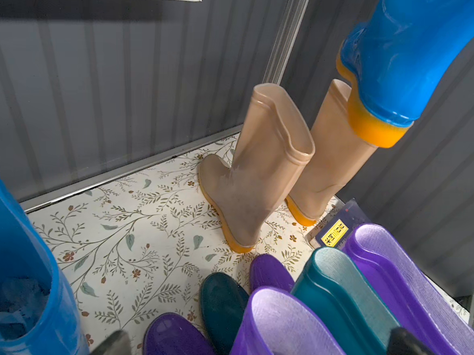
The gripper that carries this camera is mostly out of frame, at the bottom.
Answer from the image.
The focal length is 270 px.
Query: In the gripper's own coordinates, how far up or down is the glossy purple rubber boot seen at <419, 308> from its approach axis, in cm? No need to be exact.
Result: 11 centimeters down
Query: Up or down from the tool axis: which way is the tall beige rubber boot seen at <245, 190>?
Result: down
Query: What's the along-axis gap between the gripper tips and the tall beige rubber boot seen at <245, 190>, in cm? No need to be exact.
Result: 35 centimeters
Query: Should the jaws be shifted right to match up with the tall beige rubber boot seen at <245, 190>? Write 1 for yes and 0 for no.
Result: 0
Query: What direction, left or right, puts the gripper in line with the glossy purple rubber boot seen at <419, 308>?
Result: right
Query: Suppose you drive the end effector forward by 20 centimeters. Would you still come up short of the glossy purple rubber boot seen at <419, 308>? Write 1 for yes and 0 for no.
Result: 0
